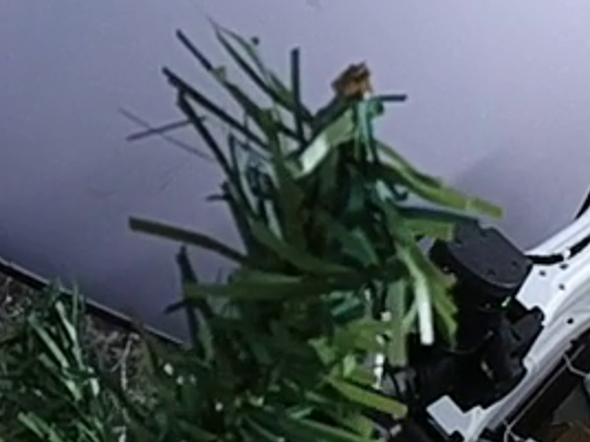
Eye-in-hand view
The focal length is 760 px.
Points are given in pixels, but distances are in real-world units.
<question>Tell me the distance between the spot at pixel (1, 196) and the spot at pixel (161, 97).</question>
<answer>22.7 centimeters</answer>
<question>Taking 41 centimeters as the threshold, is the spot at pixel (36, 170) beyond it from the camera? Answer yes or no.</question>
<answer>Yes</answer>
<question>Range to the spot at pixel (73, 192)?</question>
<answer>80.6 centimeters</answer>
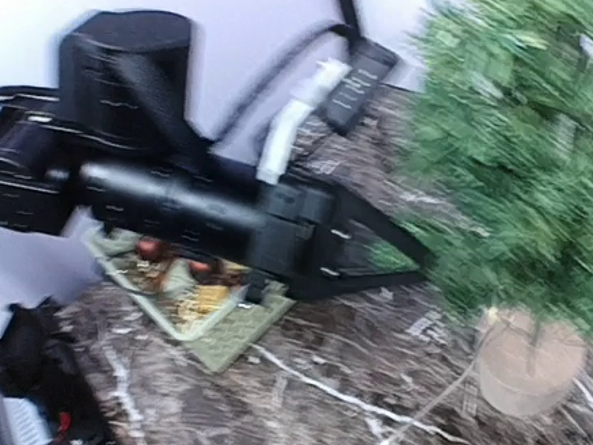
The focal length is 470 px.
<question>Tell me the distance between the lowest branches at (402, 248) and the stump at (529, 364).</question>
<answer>18.7 centimeters</answer>
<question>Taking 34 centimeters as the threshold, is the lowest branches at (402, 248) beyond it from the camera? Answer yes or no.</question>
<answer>No</answer>
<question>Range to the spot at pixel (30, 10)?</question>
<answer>50.3 centimeters</answer>
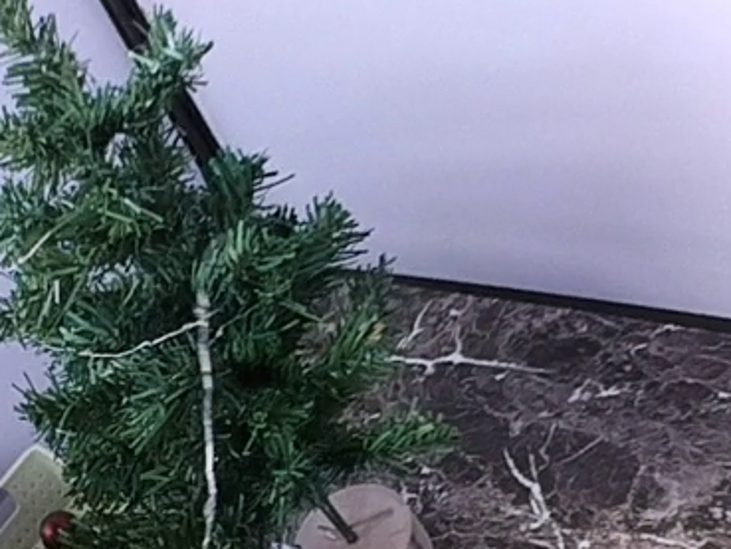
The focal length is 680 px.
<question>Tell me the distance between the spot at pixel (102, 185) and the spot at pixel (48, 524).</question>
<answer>49.7 centimeters</answer>
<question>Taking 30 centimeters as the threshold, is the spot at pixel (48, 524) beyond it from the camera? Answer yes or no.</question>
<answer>Yes</answer>
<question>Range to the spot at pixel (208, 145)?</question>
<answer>86.8 centimeters</answer>
